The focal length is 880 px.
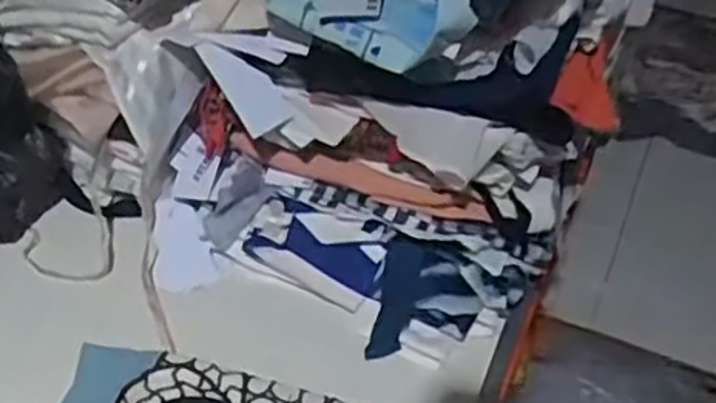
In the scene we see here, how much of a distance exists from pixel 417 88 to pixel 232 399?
0.22 m

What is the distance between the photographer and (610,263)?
178.7cm

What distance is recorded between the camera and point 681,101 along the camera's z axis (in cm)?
212.7

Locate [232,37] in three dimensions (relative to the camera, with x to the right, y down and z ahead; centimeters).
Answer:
(-8.2, -10.6, 56.6)

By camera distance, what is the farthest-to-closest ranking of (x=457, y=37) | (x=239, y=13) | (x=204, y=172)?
(x=204, y=172) → (x=239, y=13) → (x=457, y=37)

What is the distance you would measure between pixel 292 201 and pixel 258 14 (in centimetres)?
13.6

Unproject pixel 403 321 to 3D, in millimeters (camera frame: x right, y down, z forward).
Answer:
(29, 79, 580)

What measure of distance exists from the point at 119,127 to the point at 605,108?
1.071 ft

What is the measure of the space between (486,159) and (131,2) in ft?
0.82

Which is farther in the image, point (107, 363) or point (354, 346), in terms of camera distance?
point (354, 346)

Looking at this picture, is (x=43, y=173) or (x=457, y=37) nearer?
(x=457, y=37)

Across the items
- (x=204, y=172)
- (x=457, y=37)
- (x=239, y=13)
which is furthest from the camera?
(x=204, y=172)

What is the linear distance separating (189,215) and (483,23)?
252 millimetres

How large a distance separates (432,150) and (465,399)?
0.526ft

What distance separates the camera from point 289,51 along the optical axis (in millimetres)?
554

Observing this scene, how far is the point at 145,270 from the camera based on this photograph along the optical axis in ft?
1.99

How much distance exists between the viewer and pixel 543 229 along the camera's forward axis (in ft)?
1.97

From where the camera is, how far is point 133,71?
23.12 inches

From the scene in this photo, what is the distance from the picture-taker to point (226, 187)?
613 millimetres

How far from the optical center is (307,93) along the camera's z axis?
57.3cm

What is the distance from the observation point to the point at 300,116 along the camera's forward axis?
0.58 meters

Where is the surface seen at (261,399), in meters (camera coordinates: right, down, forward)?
(-0.057, 0.117, 0.512)

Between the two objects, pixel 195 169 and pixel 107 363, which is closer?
pixel 107 363
